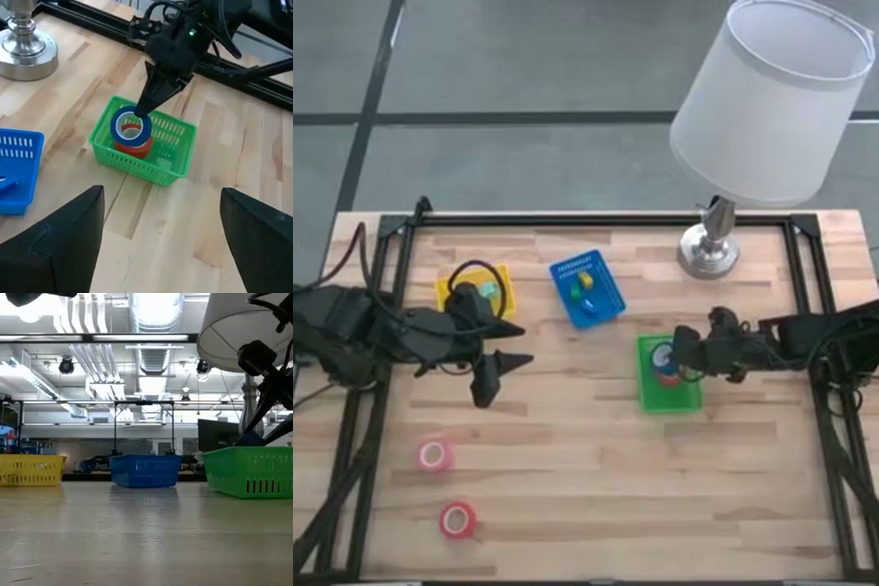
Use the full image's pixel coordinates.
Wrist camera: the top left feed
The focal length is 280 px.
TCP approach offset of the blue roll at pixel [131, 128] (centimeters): 38.6
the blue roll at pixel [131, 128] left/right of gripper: left
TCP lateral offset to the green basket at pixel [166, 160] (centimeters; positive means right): 4.3
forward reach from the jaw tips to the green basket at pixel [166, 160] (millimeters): 396
